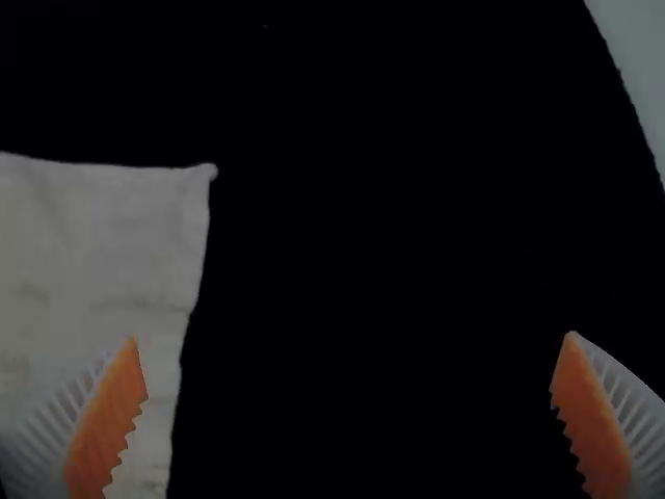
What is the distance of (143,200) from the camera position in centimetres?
30.7

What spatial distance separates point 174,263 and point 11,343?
0.108 meters

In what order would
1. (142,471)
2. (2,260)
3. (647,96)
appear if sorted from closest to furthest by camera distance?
(142,471), (2,260), (647,96)

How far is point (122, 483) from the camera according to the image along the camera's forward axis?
241mm

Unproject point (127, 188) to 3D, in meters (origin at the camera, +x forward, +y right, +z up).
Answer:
(0.311, -0.123, 0.041)

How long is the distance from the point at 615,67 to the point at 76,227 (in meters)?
0.377

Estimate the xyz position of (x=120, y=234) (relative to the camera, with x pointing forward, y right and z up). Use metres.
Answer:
(0.298, -0.122, 0.014)

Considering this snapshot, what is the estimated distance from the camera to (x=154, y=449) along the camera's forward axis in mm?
247

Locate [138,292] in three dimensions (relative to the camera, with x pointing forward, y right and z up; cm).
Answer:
(28.3, -10.5, -1.7)

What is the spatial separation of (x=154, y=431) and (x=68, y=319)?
3.15 inches

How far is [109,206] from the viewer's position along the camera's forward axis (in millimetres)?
306

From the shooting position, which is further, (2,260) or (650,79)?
(650,79)

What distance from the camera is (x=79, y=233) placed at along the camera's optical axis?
298mm

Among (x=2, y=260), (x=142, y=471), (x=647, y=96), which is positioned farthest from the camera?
(x=647, y=96)

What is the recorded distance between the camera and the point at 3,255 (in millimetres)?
287

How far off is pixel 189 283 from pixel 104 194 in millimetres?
83

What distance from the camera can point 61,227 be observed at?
11.76 inches

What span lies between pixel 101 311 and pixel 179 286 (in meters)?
0.046

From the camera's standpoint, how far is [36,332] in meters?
0.271

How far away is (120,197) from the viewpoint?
1.014 feet

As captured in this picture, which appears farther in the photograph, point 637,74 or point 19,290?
point 637,74

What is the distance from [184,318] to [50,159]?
156mm

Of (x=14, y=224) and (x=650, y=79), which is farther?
(x=650, y=79)
